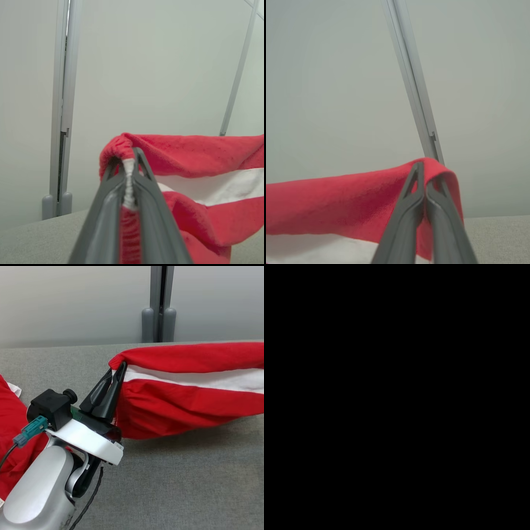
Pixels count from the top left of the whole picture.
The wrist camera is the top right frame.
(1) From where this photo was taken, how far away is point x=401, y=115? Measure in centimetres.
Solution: 69.9 centimetres.
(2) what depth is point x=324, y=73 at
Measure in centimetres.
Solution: 75.3 centimetres.
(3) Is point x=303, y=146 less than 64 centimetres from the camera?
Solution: No.
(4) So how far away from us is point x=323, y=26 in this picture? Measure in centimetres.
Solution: 70.2 centimetres.
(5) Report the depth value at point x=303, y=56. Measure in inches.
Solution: 29.9 inches.
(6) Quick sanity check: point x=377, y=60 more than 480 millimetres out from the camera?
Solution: Yes.
